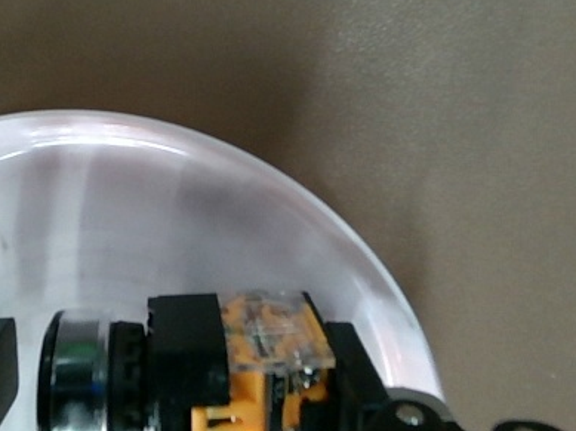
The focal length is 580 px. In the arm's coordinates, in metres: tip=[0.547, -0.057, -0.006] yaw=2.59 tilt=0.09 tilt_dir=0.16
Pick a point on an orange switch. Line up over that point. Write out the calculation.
Orange switch: at (234, 372)
Where the gripper would land: (176, 339)
Offset right in the image ≈ 0.018 m
Offset up in the image ≈ 0.013 m, after correcting for the viewing angle (in raw pixels, the point is below the landing spot)
Image right, in the arm's axes = (cos(yaw), sin(yaw)) = (cos(2.59), sin(2.59)) = (-0.852, 0.524)
Image up, in the arm's axes = (-sin(yaw), cos(yaw)) = (-0.524, -0.852)
Move = offset right × image right + offset up × image up = 0.018 × (-0.852, 0.524) + 0.013 × (-0.524, -0.852) = (-0.022, -0.002) m
Target = tip + move = (0.547, -0.057) + (-0.022, -0.002) = (0.525, -0.059) m
Distance to move = √((-0.022)² + (-0.002)²) = 0.022 m
Lined up to begin with (within 0.02 m)? 0.022 ≥ 0.02, so no
